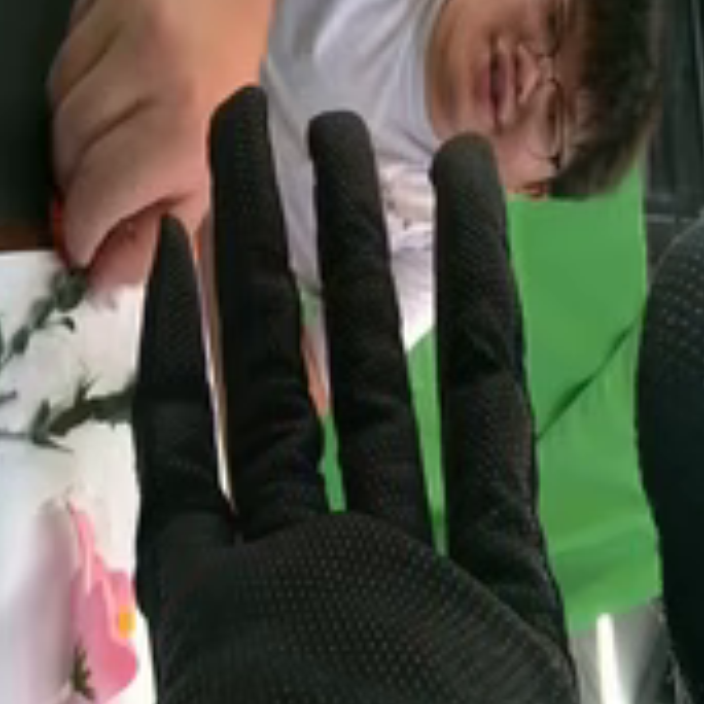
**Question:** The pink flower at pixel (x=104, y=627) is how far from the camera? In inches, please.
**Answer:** Estimated at 7.4 in.

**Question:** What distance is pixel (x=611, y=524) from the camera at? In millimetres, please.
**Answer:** I'd estimate 1417 mm.

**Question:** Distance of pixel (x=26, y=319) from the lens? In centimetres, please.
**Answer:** Looks like 19.0 cm.

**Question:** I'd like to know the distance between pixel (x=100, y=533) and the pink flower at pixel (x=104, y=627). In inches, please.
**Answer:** About 1.7 in.

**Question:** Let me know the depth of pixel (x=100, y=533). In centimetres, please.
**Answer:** 22.5 cm from the camera.

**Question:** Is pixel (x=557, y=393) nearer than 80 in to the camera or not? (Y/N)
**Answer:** Y.

